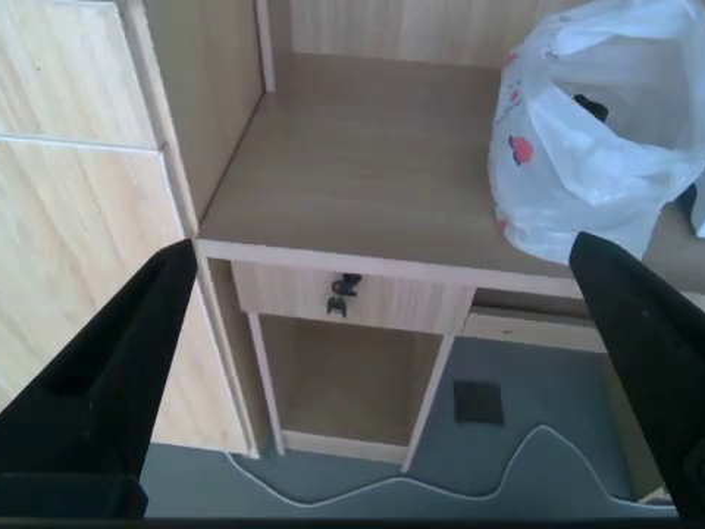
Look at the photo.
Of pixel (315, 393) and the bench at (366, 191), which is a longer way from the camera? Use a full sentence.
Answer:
Between pixel (315, 393) and the bench at (366, 191), the more distant from the lens is pixel (315, 393).
